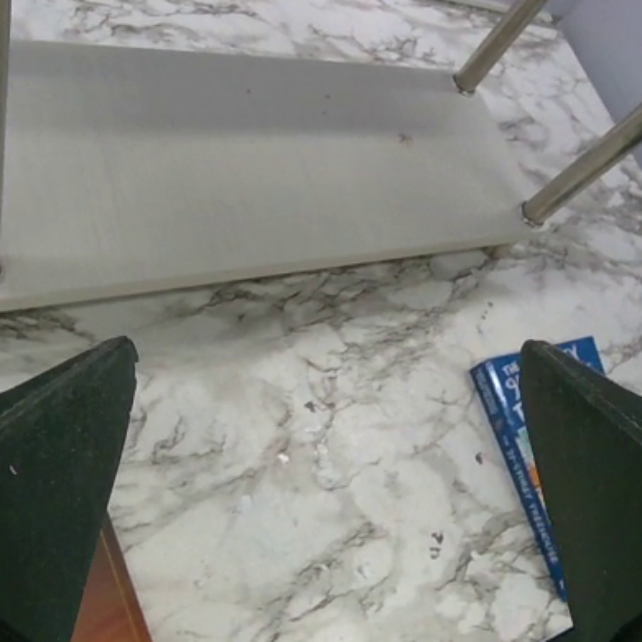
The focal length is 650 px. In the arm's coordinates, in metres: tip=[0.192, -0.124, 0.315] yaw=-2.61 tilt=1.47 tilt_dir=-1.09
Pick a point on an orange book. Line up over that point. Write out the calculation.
Orange book: at (111, 631)
Going straight down, the gripper lands at: (121, 557)
Error right in the picture ≈ 0.002 m
Error up in the picture ≈ -0.037 m
Picture right, in the arm's axes = (cos(yaw), sin(yaw)) = (cos(-2.61), sin(-2.61)) = (-0.862, -0.507)
Picture up, in the arm's axes = (-sin(yaw), cos(yaw)) = (0.507, -0.862)
Move = error right × picture right + error up × picture up = 0.002 × (-0.862, -0.507) + (-0.037) × (0.507, -0.862) = (-0.020, 0.031) m
New position = tip + move = (0.192, -0.124) + (-0.020, 0.031) = (0.172, -0.093) m
Length of the move = √((-0.020)² + 0.031²) = 0.037 m
Lined up already (within 0.02 m)? 0.037 ≥ 0.02, so no
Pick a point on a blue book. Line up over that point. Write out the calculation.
Blue book: at (494, 379)
Going straight down, the gripper lands at: (121, 557)
Error right in the picture ≈ 0.276 m
Error up in the picture ≈ 0.161 m
Picture right, in the arm's axes = (cos(yaw), sin(yaw)) = (cos(-2.61), sin(-2.61)) = (-0.862, -0.507)
Picture up, in the arm's axes = (-sin(yaw), cos(yaw)) = (0.507, -0.862)
Move = error right × picture right + error up × picture up = 0.276 × (-0.862, -0.507) + 0.161 × (0.507, -0.862) = (-0.156, -0.279) m
New position = tip + move = (0.192, -0.124) + (-0.156, -0.279) = (0.036, -0.403) m
Length of the move = √((-0.156)² + (-0.279)²) = 0.320 m
Lined up already (within 0.02 m)? 0.320 ≥ 0.02, so no
